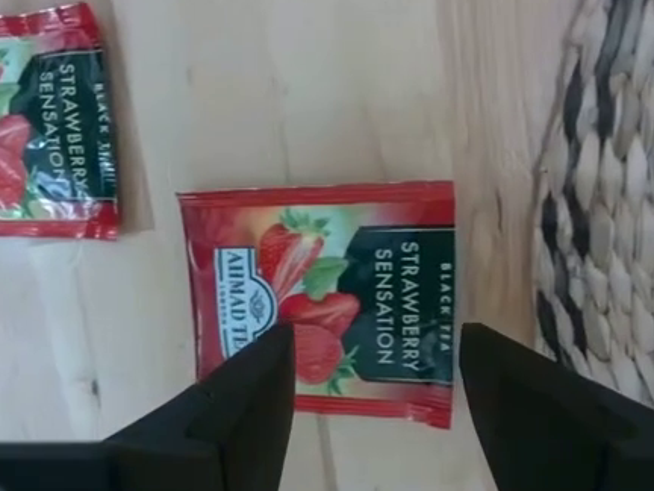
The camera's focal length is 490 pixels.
**Is pixel [591, 487] at less than 4 centimetres from the camera? Answer yes or no.**
no

**Straight-line distance, pixel [566, 329] to pixel [591, 487]? Use cm.**
6.7

**How far into the scene is pixel [448, 308], counting from the camera? Use cm.**
12.7

**Pixel [566, 329] nearer to the lens than pixel [326, 434]? Answer yes or no.**
yes

**Calculate the distance from pixel [373, 306] to pixel [326, 434]. Use cm.**
4.4

**I want to know how far pixel [205, 8] is from pixel [300, 229]. Use cm.**
6.5

**Estimate the distance from the camera to pixel [373, 306]. Use cm.**
13.1

